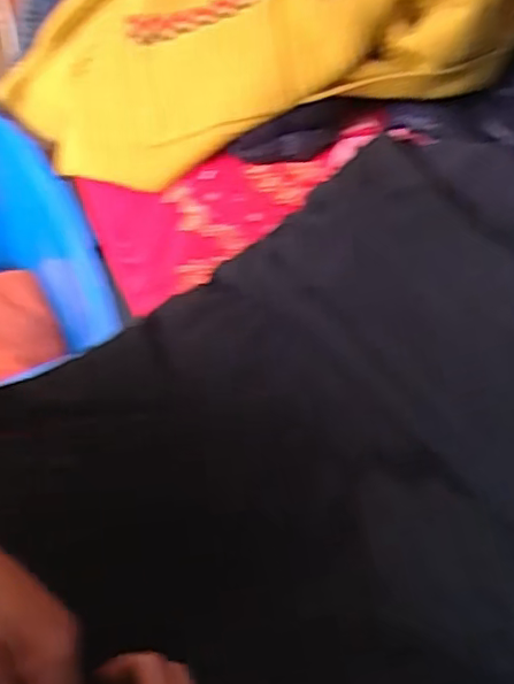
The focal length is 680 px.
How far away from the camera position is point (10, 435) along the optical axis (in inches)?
18.80

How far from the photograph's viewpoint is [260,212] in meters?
0.597

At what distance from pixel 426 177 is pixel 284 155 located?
0.141m

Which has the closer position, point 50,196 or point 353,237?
point 353,237

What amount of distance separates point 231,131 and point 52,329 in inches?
19.50

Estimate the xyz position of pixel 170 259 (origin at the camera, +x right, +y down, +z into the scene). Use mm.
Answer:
(-82, -78, 636)

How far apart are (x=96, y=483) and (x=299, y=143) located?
0.350 m

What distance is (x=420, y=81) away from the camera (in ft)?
1.988

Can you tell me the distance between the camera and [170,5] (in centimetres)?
62.2

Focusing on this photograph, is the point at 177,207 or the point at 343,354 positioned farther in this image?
the point at 177,207

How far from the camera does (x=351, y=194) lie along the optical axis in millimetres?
530

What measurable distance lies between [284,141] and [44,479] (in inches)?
14.07

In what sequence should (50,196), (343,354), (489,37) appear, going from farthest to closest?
(50,196) > (489,37) > (343,354)

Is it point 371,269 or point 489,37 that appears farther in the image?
point 489,37

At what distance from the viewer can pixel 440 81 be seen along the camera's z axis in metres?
0.615

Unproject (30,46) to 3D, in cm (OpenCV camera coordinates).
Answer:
(-23.1, -30.0, 68.4)

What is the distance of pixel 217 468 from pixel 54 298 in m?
0.589

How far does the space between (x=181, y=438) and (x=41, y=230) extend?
0.521 m

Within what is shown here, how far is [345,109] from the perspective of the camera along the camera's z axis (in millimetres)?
618

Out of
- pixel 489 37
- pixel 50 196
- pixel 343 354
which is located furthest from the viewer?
pixel 50 196

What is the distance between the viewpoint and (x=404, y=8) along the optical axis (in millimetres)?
591

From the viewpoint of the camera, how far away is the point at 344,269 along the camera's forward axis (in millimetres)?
478

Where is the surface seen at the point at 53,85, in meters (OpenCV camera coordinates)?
(-0.202, -0.253, 0.666)
